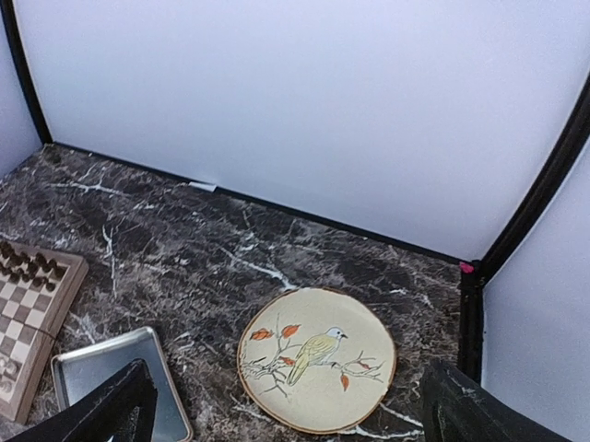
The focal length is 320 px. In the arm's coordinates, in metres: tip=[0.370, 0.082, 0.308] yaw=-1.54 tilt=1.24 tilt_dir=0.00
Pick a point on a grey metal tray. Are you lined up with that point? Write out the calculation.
Grey metal tray: pixel (78, 370)
Where the gripper would land if lowered straight down: below the image
Gap right in the image ≈ -0.269 m
Gap up in the image ≈ 0.068 m
Image right, in the arm's axes = (cos(yaw), sin(yaw)) = (cos(-1.54), sin(-1.54)) = (0.031, -1.000)
Image up, in the arm's axes = (-sin(yaw), cos(yaw)) = (1.000, 0.031)
Move = gap right · image right + gap up · image up = -0.269 · (0.031, -1.000) + 0.068 · (1.000, 0.031) = (0.060, 0.271) m
Target = tip + move = (0.370, 0.082) + (0.060, 0.271) = (0.430, 0.353) m
Distance to move = √(0.060² + 0.271²) = 0.278 m
Lined up (within 0.02 m)? 0.278 ≥ 0.02, so no
